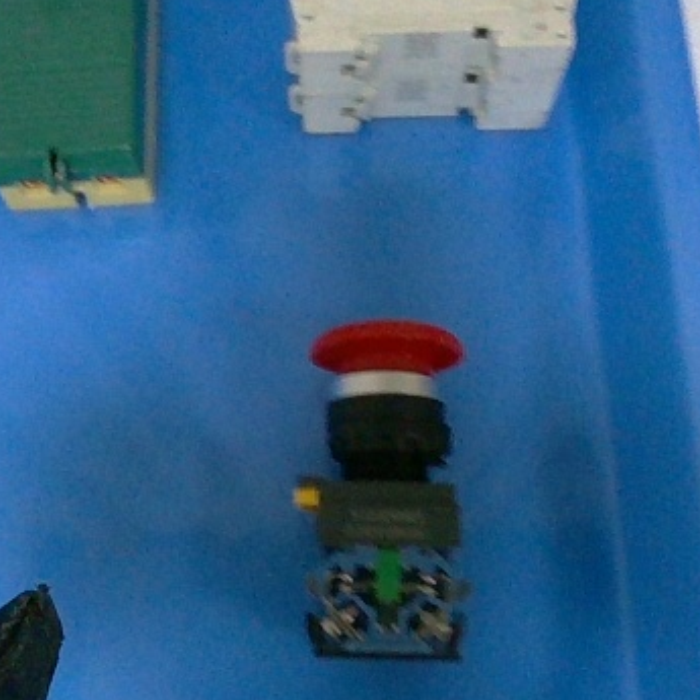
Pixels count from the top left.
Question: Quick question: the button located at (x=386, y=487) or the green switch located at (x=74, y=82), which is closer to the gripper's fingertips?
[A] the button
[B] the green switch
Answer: [A] the button

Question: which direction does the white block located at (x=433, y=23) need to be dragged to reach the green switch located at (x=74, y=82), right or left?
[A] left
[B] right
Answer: [A] left

